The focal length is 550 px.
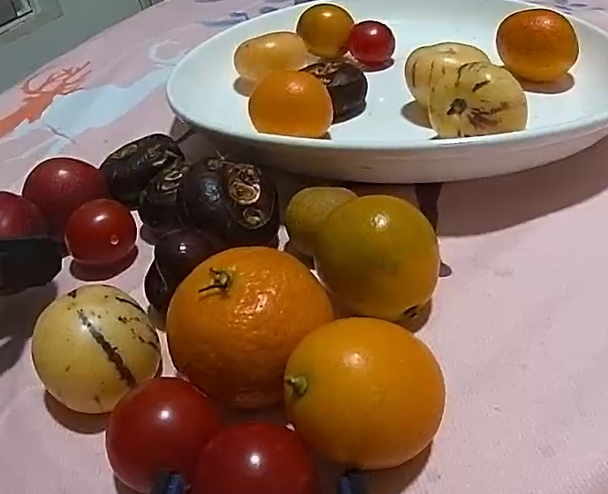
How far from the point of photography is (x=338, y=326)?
0.12 m

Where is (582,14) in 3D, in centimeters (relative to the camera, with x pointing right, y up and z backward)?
(26.7, 23.5, -44.3)

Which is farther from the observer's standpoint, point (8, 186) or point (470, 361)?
point (8, 186)

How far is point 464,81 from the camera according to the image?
209mm

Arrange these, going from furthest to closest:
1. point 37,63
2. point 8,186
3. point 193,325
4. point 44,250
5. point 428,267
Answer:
point 37,63
point 8,186
point 44,250
point 428,267
point 193,325

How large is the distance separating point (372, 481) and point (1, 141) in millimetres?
377

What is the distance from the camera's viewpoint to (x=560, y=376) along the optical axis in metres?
0.14

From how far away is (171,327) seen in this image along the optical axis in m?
0.14

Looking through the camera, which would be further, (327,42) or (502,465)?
(327,42)

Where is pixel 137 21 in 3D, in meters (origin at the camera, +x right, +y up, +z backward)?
(-0.185, 0.271, -0.579)

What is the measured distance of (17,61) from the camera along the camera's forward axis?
1.27m

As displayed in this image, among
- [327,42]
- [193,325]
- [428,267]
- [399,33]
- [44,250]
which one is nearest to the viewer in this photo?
[193,325]

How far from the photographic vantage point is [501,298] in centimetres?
16.9

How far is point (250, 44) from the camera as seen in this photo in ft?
1.02

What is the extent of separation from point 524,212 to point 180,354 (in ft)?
0.47

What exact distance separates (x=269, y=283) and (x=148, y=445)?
50 millimetres

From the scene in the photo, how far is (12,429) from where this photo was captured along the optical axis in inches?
5.98

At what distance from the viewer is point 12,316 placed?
0.20m

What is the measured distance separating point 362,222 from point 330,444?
6.9cm

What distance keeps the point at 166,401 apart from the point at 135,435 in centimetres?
1.1

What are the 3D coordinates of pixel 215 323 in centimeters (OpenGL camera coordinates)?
(-2.2, -1.8, -13.1)

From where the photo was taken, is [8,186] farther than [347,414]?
Yes

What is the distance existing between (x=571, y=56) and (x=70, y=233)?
10.59 inches
